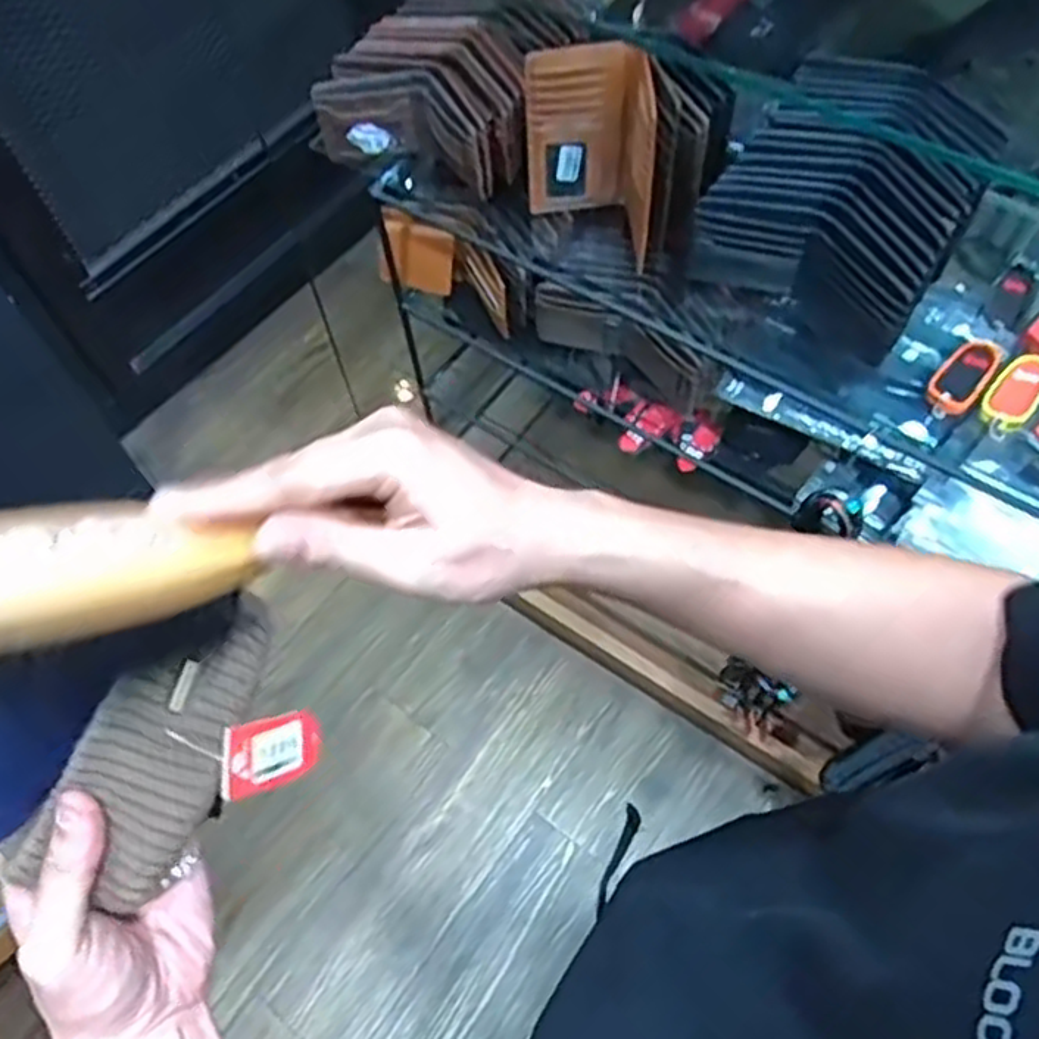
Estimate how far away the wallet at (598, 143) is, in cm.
85.3
